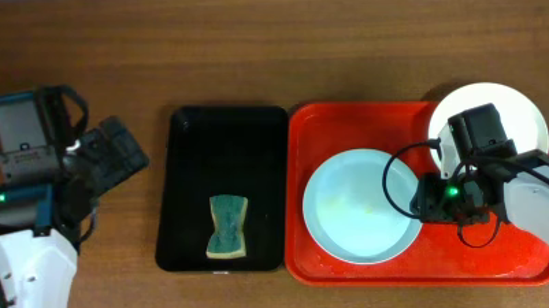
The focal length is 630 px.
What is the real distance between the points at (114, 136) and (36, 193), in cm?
20.9
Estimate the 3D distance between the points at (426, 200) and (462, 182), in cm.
5.5
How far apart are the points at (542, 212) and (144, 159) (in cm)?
43.4
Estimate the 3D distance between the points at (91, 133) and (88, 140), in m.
0.008
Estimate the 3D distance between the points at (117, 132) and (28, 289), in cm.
27.8
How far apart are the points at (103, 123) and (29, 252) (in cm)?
25.4
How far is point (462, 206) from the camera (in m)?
0.790
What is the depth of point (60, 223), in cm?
50.0
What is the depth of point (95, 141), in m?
0.675
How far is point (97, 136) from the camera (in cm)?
67.4
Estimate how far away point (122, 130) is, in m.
0.704
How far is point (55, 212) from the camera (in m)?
0.494
